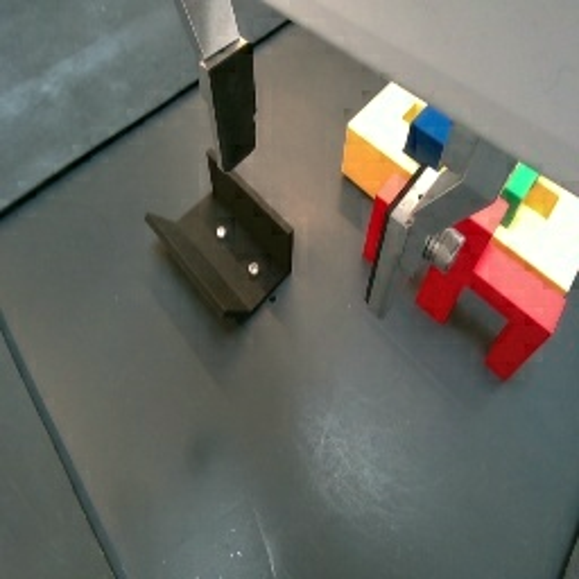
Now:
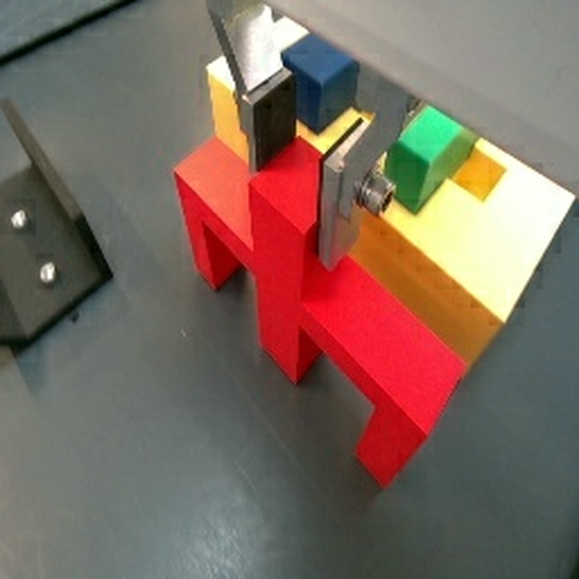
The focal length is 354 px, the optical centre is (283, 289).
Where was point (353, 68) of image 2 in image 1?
[459, 132]
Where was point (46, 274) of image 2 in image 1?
[252, 269]
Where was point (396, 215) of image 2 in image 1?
[494, 229]
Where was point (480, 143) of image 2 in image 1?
[540, 179]
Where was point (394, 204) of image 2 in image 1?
[492, 221]
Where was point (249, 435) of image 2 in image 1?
[404, 367]
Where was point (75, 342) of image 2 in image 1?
[278, 314]
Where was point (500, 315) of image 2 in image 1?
[566, 288]
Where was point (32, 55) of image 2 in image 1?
[182, 104]
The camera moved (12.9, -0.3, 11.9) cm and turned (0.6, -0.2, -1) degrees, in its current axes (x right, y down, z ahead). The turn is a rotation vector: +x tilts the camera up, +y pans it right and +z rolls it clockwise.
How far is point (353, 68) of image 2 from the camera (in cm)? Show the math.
In image 1: (459, 132)
Lens distortion: small, but non-square pixels can throw off triangulation
Estimated depth ≈ 21.9 cm
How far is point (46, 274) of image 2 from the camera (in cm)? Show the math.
In image 1: (252, 269)
Lens distortion: small
With the camera's turn undone = (252, 269) rotated by (-0.6, 0.2, 1) degrees = (254, 272)
Shift in x = 254 − 46 = 208 px
Pixels from centre = 254 − 283 = -29 px
Depth = (focal length × move right − pixels from centre × move ahead) ÷ shift = (354 × 12.9 − (-29) × 11.9) ÷ 208 = (4566.6 − (-345.1)) ÷ 208 = 4911.7 ÷ 208 = 23.6 cm
